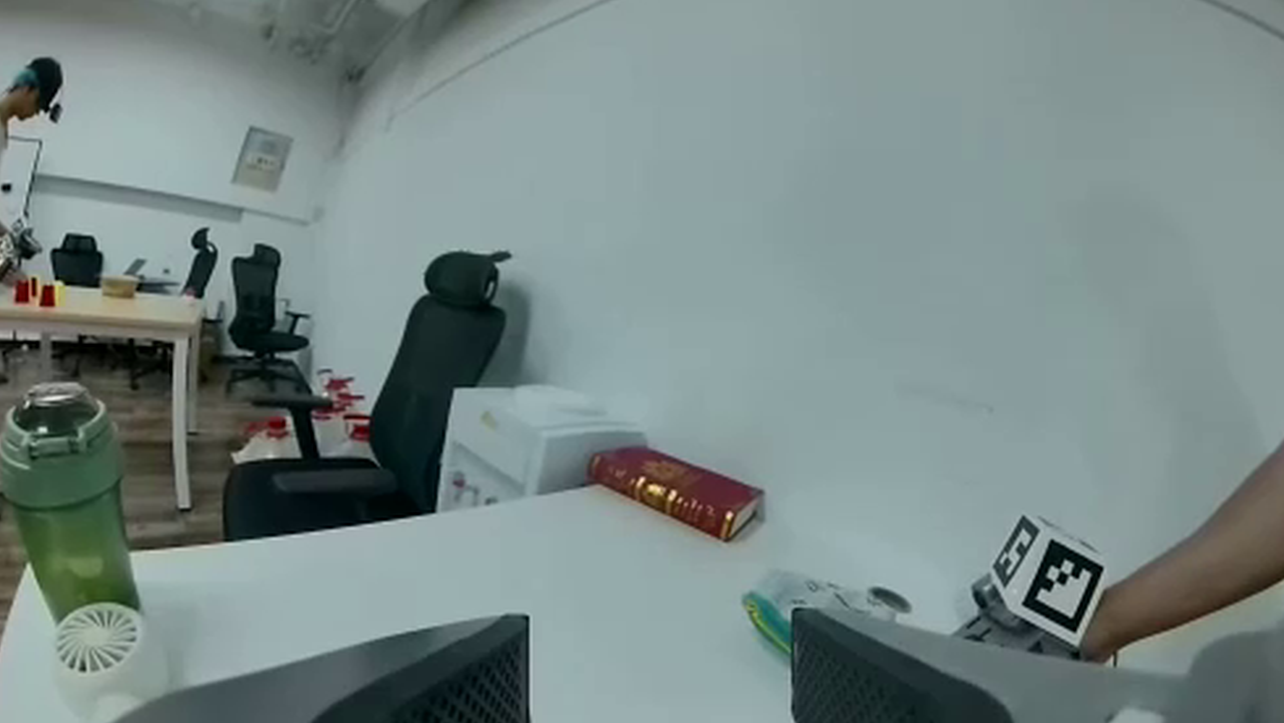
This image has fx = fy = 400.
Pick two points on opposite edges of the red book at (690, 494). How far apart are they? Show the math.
True span: about 28.4 cm
Edges: (594, 456), (750, 518)
Span in the image = sqrt((750 - 594)^2 + (518 - 456)^2) = 168 px
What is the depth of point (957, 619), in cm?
46.9
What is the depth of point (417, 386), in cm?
96.4
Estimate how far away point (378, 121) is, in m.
2.119
